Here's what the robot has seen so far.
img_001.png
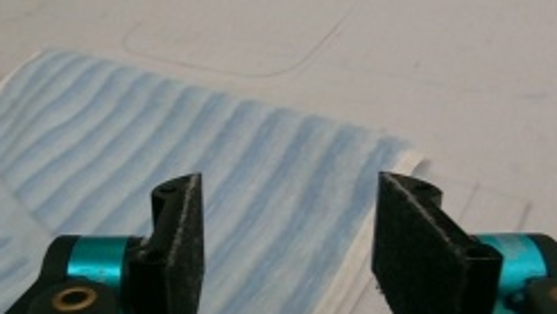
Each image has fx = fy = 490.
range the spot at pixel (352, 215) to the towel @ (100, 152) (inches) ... 5.5
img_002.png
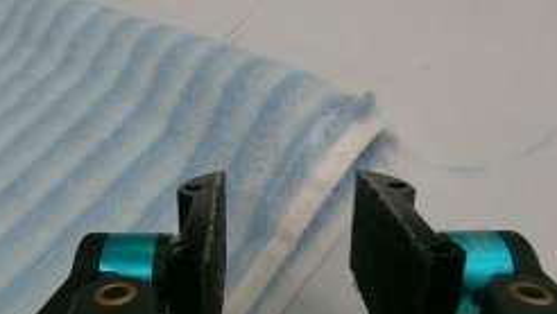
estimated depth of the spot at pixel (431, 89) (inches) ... 7.2
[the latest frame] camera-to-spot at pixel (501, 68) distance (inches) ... 7.2
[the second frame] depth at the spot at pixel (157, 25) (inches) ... 9.1
